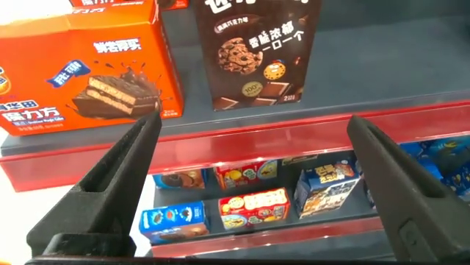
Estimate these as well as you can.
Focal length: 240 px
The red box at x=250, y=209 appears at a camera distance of 48.6 cm.
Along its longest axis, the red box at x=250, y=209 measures 14.0 cm.
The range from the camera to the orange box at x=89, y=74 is 18.3 cm.
